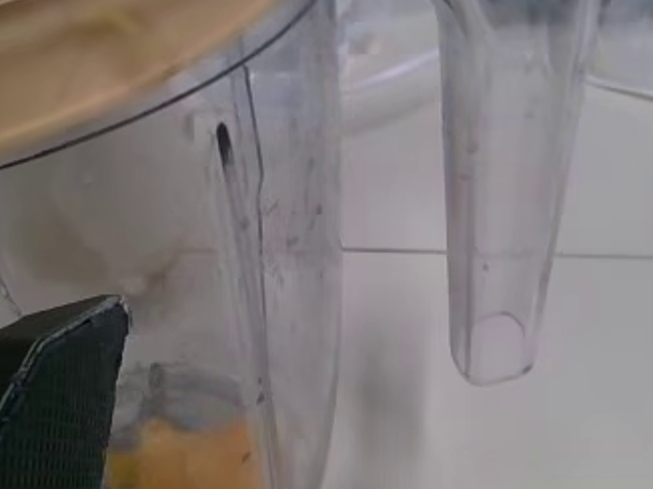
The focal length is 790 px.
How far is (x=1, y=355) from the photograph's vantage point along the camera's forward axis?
0.247 feet

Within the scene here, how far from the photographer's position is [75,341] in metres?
0.08

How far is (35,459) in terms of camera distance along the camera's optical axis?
70 millimetres

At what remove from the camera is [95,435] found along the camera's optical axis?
0.284 feet

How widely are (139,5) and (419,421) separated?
0.19 meters

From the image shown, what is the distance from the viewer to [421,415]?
0.26m

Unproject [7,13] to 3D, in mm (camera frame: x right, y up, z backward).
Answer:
(-36, 26, -89)

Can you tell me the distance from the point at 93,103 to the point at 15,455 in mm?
51

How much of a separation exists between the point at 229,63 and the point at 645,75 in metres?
0.38

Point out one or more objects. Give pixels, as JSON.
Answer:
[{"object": "blender jar", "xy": [153, 297]}, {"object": "handle", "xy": [483, 161]}]

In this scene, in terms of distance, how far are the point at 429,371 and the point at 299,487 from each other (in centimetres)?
6.7

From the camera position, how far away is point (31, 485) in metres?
0.07

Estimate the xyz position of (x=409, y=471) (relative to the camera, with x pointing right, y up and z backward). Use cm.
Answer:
(2.6, -7.2, -24.7)

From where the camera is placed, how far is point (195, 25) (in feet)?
0.35

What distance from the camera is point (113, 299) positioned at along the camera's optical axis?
0.10 meters
